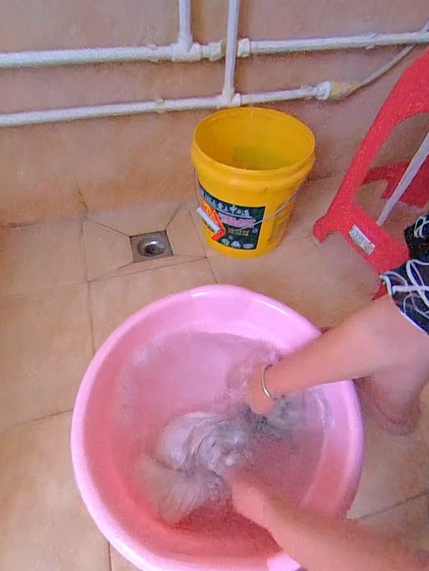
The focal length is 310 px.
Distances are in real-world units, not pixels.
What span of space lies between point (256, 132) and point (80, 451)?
0.753 metres

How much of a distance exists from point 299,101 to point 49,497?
1.002m

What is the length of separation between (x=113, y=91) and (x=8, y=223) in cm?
41.2

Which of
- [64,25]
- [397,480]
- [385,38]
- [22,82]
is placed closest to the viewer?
[397,480]

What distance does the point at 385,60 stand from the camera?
0.842 metres

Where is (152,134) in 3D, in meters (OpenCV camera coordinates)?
(-0.152, -0.372, 0.769)

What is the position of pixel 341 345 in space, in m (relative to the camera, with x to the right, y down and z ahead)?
(0.164, 0.079, 0.390)

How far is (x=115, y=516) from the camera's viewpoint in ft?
1.144

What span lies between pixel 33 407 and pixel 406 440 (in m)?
0.689

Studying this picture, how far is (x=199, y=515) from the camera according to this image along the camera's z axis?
38.2 cm

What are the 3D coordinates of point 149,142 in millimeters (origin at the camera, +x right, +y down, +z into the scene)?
(-163, -359, 784)

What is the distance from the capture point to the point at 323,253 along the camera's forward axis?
849 millimetres

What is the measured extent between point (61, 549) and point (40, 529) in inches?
1.81

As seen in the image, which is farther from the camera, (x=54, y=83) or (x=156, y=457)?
(x=54, y=83)

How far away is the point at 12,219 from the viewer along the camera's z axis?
0.780 metres

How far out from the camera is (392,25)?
0.765 metres

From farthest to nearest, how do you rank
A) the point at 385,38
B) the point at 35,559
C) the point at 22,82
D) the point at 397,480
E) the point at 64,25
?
the point at 385,38
the point at 22,82
the point at 64,25
the point at 397,480
the point at 35,559

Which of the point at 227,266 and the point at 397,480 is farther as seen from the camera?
the point at 227,266

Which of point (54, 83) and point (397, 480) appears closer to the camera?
point (397, 480)

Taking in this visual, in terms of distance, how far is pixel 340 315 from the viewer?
2.401 feet

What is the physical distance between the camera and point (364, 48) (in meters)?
0.787

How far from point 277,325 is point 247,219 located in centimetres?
27.0

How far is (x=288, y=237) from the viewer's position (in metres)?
0.870
